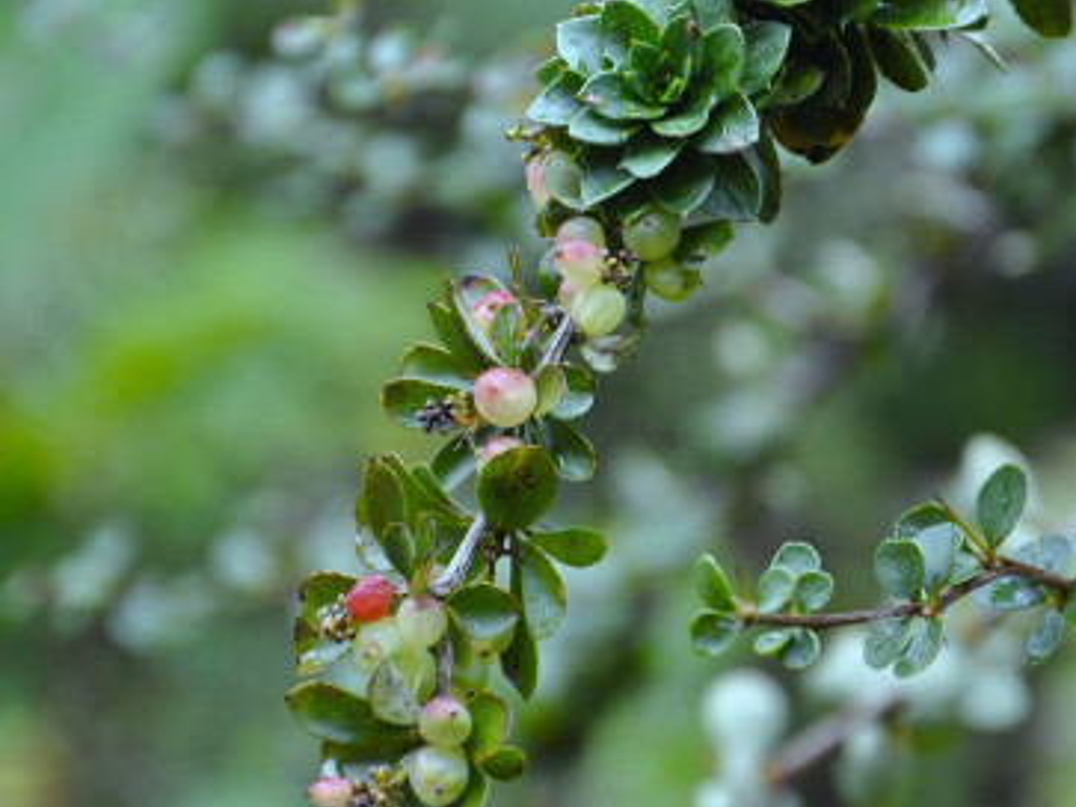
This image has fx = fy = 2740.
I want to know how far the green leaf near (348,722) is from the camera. Around 27.9 cm
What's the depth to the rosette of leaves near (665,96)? Around 27.9 cm
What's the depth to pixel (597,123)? Around 28.1 cm
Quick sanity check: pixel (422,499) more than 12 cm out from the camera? Yes
